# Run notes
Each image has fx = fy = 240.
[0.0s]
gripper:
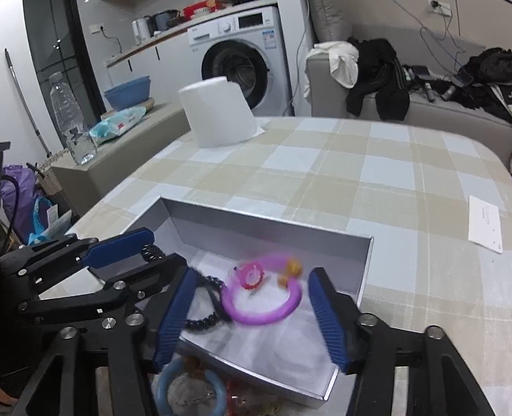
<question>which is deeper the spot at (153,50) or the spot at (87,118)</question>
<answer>the spot at (87,118)</answer>
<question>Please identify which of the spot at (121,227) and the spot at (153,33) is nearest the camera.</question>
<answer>the spot at (121,227)</answer>
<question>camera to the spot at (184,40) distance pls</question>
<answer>4.3 ft</answer>
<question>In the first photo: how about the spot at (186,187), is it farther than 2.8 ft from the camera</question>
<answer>no</answer>
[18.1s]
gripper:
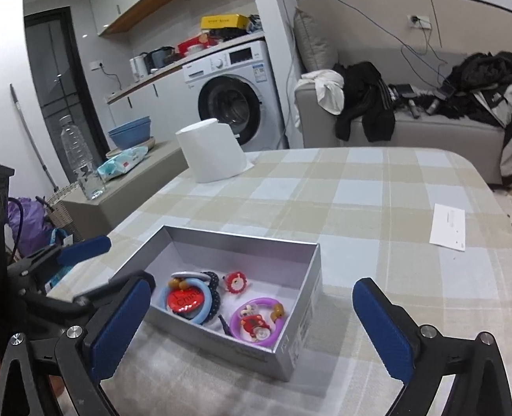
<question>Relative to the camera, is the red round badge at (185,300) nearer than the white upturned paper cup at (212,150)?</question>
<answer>yes</answer>
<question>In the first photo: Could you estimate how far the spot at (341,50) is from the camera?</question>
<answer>2.8 ft</answer>
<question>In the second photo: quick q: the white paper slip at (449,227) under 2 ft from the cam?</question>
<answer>yes</answer>
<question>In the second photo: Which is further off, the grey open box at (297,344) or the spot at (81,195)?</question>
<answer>the spot at (81,195)</answer>
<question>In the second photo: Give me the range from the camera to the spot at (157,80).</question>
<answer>5.3 ft</answer>
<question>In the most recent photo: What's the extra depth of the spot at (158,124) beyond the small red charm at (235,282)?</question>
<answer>5.3 ft</answer>
